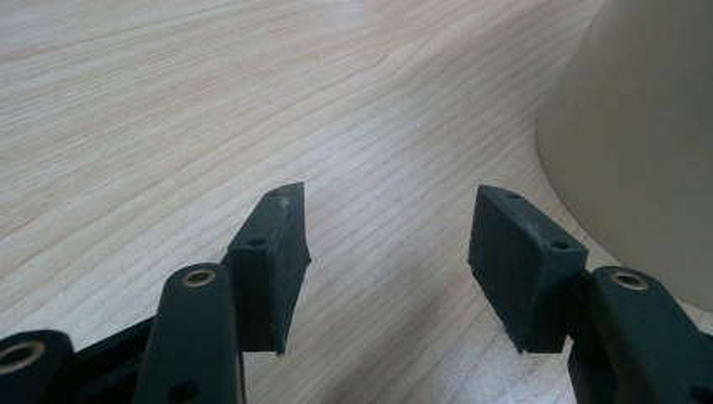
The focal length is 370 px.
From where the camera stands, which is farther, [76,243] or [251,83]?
[251,83]

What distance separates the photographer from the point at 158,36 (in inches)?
7.11

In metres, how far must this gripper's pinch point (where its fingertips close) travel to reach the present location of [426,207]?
0.03

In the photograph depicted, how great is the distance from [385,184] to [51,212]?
0.393 ft

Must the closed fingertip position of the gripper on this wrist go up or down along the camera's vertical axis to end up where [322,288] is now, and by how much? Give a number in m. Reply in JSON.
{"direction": "down", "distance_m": 0.021}

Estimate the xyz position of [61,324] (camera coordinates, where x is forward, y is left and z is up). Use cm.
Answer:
(10.8, 8.8, -3.6)

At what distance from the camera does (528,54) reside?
0.654 feet

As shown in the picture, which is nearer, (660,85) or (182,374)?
(182,374)

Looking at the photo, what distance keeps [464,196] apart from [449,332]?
54mm

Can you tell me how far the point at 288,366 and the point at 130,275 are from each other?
59 mm

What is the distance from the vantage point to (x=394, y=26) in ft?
0.66

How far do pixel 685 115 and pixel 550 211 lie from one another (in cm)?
5.5

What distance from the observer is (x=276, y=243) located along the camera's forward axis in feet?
0.24

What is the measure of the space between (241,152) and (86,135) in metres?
0.06

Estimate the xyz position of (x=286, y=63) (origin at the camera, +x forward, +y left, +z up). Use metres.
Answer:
(0.178, 0.034, 0.068)

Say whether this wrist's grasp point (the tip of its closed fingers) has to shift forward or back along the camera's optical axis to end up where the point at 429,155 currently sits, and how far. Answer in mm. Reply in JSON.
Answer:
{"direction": "forward", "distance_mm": 41}

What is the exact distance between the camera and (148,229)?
12.6cm

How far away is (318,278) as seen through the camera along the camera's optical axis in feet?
0.40

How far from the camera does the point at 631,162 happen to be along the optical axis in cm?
11.7

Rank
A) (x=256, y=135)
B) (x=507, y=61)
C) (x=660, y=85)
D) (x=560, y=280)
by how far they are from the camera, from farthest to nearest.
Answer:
1. (x=507, y=61)
2. (x=256, y=135)
3. (x=660, y=85)
4. (x=560, y=280)

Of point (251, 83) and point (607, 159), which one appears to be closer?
point (607, 159)

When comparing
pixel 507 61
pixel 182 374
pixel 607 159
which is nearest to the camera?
pixel 182 374

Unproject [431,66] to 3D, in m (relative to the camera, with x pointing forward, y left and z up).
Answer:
(0.186, -0.038, 0.069)

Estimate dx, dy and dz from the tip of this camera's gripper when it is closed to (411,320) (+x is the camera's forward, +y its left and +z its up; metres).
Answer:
(0.004, -0.008, -0.030)

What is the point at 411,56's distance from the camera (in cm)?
18.9

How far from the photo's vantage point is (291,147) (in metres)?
0.15
